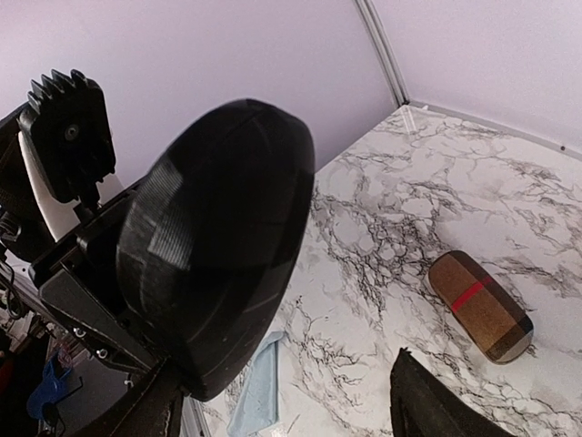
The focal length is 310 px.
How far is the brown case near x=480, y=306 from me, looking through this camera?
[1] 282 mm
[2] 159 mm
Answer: 1
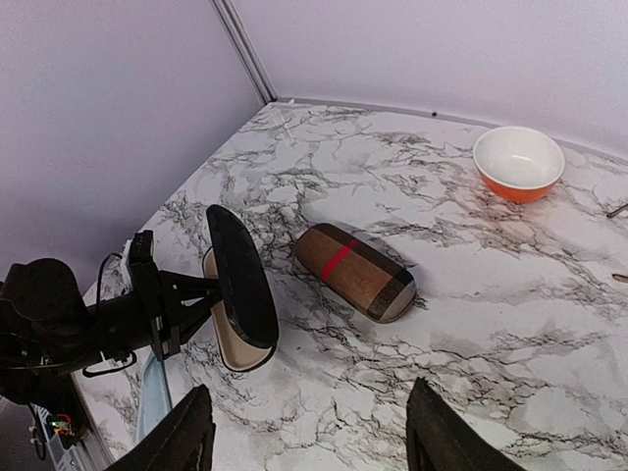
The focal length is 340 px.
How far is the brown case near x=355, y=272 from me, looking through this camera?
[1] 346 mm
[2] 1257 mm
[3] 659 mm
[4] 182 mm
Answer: 1
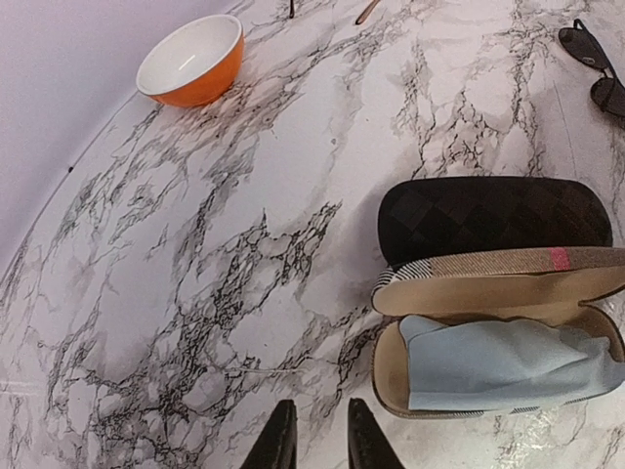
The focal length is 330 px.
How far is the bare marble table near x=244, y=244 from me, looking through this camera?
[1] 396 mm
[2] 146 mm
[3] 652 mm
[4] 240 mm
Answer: 4
